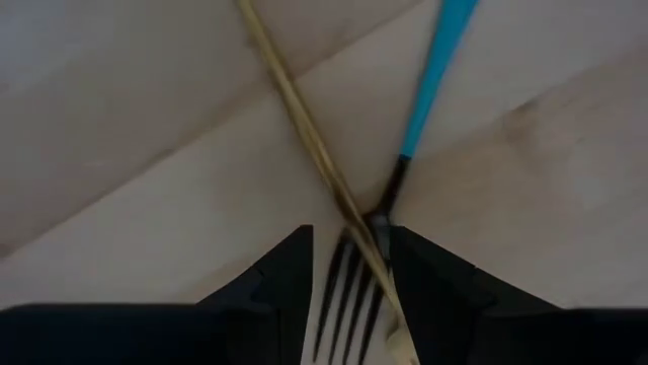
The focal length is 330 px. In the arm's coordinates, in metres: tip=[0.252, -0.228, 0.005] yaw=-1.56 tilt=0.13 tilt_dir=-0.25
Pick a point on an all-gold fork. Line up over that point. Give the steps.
All-gold fork: at (294, 112)
Where the gripper would land: (351, 228)
Gap right in the image ≈ -0.021 m
Gap up in the image ≈ 0.043 m
Image right, in the arm's axes = (cos(yaw), sin(yaw)) = (cos(-1.56), sin(-1.56)) = (0.011, -1.000)
Image up, in the arm's axes = (-sin(yaw), cos(yaw)) = (1.000, 0.011)
Move = gap right × image right + gap up × image up = -0.021 × (0.011, -1.000) + 0.043 × (1.000, 0.011) = (0.043, 0.021) m
Goal = tip + move = (0.252, -0.228) + (0.043, 0.021) = (0.295, -0.207) m
Length of the move = √(0.043² + 0.021²) = 0.048 m
Lined up already (within 0.02 m)? 0.048 ≥ 0.02, so no
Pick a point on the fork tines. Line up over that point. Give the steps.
Fork tines: at (341, 292)
Where the gripper would land: (351, 228)
Gap right in the image ≈ -0.003 m
Gap up in the image ≈ -0.027 m
Image right, in the arm's axes = (cos(yaw), sin(yaw)) = (cos(-1.56), sin(-1.56)) = (0.011, -1.000)
Image up, in the arm's axes = (-sin(yaw), cos(yaw)) = (1.000, 0.011)
Move = gap right × image right + gap up × image up = -0.003 × (0.011, -1.000) + (-0.027) × (1.000, 0.011) = (-0.027, 0.003) m
Goal = tip + move = (0.252, -0.228) + (-0.027, 0.003) = (0.225, -0.225) m
Length of the move = √((-0.027)² + 0.003²) = 0.027 m
Lined up already (within 0.02 m)? 0.027 ≥ 0.02, so no
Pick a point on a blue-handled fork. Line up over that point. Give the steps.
Blue-handled fork: at (430, 70)
Where the gripper would land: (351, 228)
Gap right in the image ≈ 0.026 m
Gap up in the image ≈ 0.056 m
Image right, in the arm's axes = (cos(yaw), sin(yaw)) = (cos(-1.56), sin(-1.56)) = (0.011, -1.000)
Image up, in the arm's axes = (-sin(yaw), cos(yaw)) = (1.000, 0.011)
Move = gap right × image right + gap up × image up = 0.026 × (0.011, -1.000) + 0.056 × (1.000, 0.011) = (0.056, -0.025) m
Goal = tip + move = (0.252, -0.228) + (0.056, -0.025) = (0.308, -0.253) m
Length of the move = √(0.056² + (-0.025)²) = 0.061 m
Lined up already (within 0.02 m)? 0.061 ≥ 0.02, so no
